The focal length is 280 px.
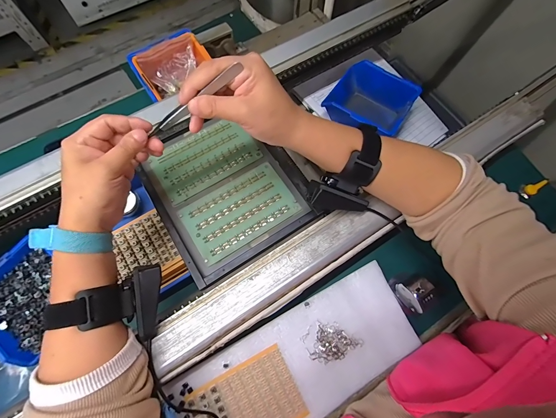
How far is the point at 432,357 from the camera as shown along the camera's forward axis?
0.863 ft

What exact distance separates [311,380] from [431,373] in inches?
5.79

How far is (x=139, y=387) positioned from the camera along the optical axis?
0.261 meters

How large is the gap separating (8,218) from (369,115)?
1.990 feet

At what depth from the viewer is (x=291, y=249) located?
338 mm

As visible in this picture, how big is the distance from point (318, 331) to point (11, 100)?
1.950 meters

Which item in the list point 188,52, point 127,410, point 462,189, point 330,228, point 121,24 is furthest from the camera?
point 121,24

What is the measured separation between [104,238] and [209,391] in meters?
0.216

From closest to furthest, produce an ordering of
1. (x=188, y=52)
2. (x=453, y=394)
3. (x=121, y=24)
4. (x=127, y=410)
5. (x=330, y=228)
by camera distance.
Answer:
(x=453, y=394), (x=127, y=410), (x=330, y=228), (x=188, y=52), (x=121, y=24)

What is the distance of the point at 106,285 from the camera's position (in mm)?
263

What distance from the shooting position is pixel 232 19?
923mm

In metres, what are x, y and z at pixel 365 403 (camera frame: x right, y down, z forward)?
(0.091, 0.203, 0.291)

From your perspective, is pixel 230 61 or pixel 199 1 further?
pixel 199 1

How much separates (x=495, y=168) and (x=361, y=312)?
1.096 ft

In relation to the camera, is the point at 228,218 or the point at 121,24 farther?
the point at 121,24

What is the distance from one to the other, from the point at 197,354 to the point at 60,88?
178.1 cm

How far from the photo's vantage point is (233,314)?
0.311 m

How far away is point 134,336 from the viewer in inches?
10.92

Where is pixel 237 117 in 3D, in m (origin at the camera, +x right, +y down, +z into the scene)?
(-0.035, -0.078, 0.240)

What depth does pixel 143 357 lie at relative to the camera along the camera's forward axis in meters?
0.273

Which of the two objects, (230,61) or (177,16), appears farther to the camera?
(177,16)

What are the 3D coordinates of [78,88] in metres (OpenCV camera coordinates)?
(-1.013, -0.611, 1.423)

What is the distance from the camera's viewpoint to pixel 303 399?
33.7 cm
